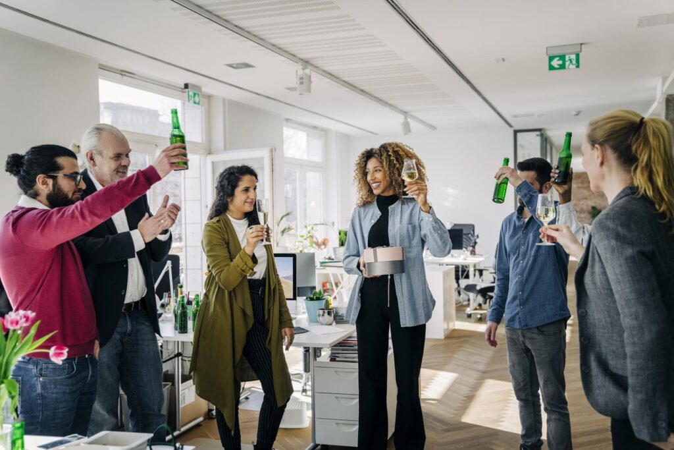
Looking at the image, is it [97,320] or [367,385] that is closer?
[97,320]

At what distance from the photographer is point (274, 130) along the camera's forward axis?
890 cm

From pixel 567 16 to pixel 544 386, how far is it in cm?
313

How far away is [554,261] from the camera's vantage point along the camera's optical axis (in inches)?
101

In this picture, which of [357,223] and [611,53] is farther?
[611,53]

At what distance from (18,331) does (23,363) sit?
614 mm

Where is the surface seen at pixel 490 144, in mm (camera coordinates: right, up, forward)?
(3055, 1596, 11117)

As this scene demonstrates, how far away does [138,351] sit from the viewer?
7.42ft

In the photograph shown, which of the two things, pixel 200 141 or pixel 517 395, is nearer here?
pixel 517 395

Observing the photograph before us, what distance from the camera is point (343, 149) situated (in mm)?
11711

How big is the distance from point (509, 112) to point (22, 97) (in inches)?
272

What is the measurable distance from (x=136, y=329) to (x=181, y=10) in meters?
2.73

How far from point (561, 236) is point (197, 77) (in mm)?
5278

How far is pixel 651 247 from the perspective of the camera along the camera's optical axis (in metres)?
1.34

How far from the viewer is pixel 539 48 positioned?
5281mm

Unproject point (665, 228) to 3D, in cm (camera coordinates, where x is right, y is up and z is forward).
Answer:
(81, -1, 138)

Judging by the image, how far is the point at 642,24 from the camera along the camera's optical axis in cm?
462

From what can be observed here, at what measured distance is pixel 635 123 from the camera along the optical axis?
1.46 metres

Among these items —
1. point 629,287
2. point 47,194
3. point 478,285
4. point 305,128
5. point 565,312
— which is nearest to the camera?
point 629,287

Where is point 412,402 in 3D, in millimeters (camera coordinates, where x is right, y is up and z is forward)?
(363, -853, 2695)

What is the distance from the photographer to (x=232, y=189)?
2.69m

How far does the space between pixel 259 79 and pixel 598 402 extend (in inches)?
220

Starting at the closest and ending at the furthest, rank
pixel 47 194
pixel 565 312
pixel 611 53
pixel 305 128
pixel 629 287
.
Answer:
pixel 629 287 → pixel 47 194 → pixel 565 312 → pixel 611 53 → pixel 305 128
